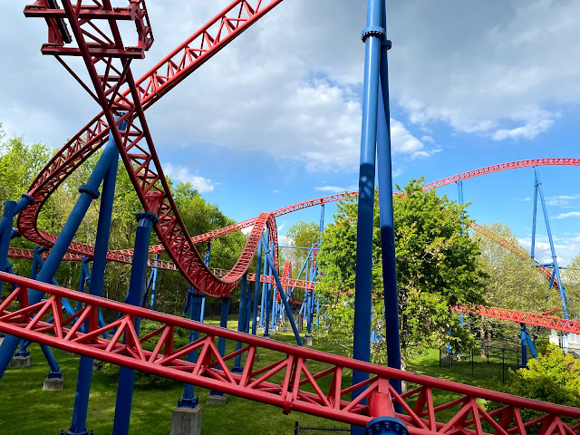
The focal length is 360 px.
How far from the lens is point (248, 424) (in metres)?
11.4

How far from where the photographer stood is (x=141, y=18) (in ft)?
19.5

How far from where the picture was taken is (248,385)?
467cm

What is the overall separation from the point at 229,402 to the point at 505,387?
354 inches

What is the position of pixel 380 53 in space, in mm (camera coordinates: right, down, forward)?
(1648, -2989, 6668)

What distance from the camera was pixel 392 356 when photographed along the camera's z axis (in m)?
6.27

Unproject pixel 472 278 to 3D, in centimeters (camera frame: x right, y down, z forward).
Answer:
(690, 231, 1378)

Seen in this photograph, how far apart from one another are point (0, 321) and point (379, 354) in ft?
40.4

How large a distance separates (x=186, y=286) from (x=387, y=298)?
37.0 metres

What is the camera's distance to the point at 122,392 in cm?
723

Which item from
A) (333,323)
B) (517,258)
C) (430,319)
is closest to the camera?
(430,319)

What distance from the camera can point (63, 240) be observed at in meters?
7.41

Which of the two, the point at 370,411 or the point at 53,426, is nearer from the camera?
the point at 370,411

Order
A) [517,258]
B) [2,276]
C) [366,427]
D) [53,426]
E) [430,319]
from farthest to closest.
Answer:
1. [517,258]
2. [430,319]
3. [53,426]
4. [2,276]
5. [366,427]

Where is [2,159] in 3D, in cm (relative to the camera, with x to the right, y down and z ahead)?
(-1949, -390, 2472)

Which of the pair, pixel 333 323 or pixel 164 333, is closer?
pixel 164 333

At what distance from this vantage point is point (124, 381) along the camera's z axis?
726 centimetres

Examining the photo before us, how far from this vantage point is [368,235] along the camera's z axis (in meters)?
5.83

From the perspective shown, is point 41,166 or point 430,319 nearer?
point 430,319

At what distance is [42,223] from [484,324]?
32754 mm

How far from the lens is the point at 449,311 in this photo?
13.6 meters

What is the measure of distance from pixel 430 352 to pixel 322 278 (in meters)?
14.6

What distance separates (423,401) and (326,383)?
12.1m
